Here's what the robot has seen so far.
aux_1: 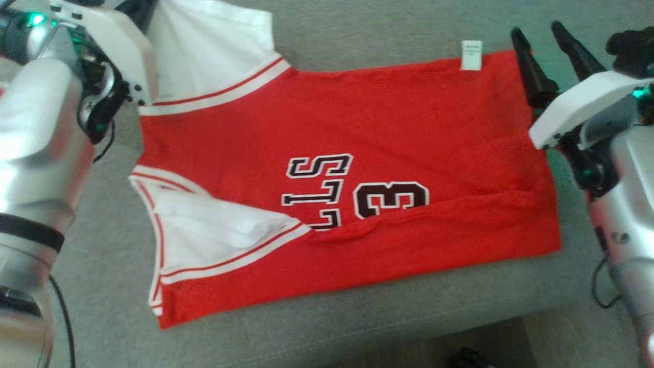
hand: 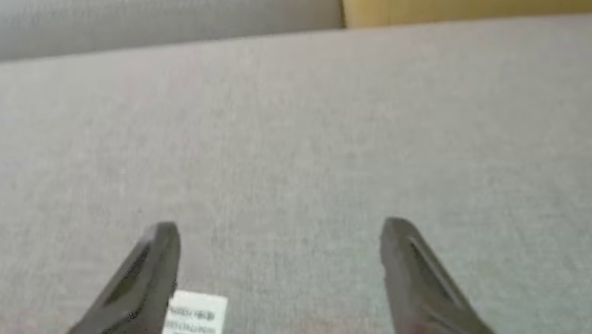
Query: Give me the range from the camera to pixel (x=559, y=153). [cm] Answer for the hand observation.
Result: Approx. 22.7 cm
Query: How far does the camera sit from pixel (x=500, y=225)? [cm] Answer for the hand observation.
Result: Approx. 19.8 cm
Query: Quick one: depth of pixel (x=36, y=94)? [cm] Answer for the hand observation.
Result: Approx. 29.1 cm
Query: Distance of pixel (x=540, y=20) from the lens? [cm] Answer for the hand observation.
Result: Approx. 34.2 cm
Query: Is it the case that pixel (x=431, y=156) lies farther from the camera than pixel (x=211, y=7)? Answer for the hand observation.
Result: No
